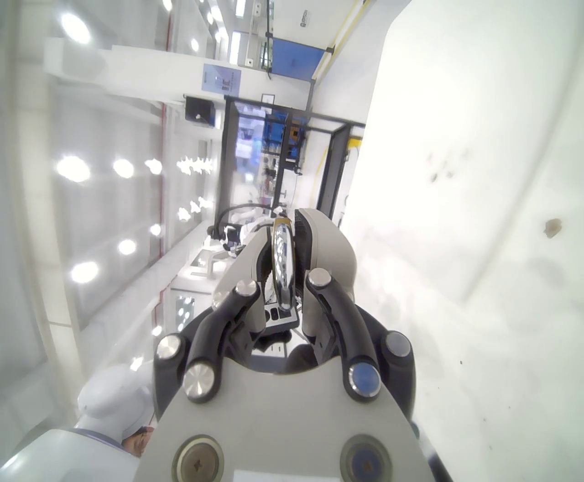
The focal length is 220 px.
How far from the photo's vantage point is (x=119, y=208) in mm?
3241

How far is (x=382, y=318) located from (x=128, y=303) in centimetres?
446.9

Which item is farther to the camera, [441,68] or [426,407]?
[441,68]

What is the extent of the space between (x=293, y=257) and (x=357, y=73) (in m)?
2.966

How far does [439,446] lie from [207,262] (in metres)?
5.494

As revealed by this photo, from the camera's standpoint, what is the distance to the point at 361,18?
241.9 centimetres

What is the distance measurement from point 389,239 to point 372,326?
0.999 ft

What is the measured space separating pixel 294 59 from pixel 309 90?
0.557 meters

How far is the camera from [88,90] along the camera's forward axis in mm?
2300

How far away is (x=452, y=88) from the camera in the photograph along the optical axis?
0.253 meters

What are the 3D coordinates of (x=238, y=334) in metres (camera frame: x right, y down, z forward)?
(-0.019, 0.038, 0.082)

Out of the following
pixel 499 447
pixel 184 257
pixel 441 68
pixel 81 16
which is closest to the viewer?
pixel 499 447

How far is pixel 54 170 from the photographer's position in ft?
6.792

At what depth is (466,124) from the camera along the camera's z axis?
0.754ft

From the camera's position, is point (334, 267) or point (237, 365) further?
point (334, 267)

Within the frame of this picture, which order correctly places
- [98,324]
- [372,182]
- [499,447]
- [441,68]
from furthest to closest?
[98,324] → [372,182] → [441,68] → [499,447]

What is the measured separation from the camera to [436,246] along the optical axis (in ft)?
0.839

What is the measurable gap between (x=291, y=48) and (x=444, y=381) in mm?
4633

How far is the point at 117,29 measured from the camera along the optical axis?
7.718 feet

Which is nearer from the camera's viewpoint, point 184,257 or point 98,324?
point 98,324

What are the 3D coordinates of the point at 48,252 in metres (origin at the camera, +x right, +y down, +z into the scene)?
(-2.615, 0.187, 2.215)

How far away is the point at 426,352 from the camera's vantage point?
25.0 cm

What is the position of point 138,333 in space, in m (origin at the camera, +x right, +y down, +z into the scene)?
(-2.716, 1.770, 3.841)
